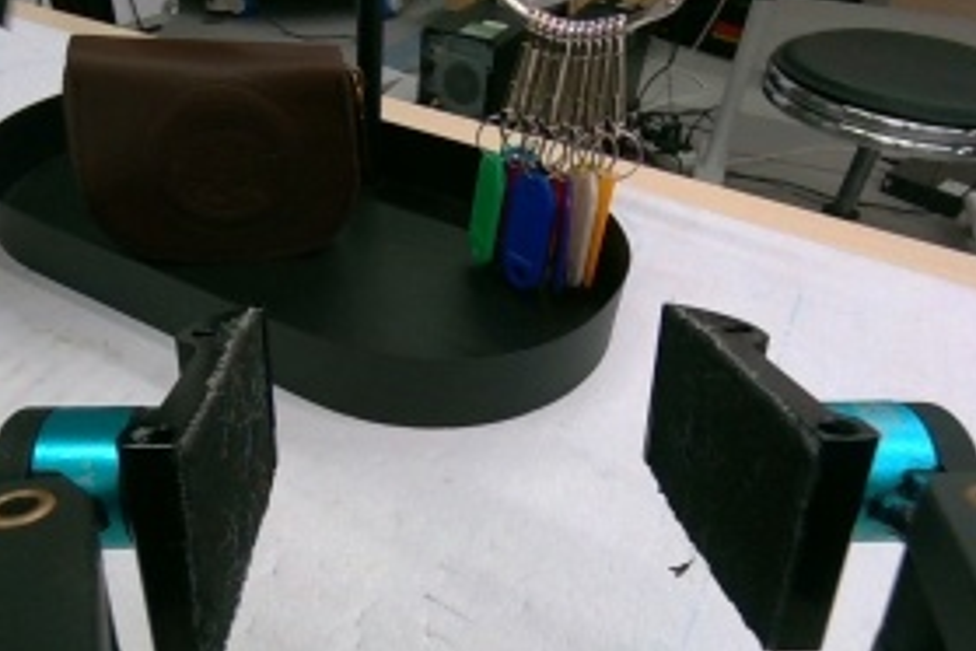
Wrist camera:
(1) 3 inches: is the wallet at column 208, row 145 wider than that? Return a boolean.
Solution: True
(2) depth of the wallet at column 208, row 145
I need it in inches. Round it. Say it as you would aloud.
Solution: Eleven inches
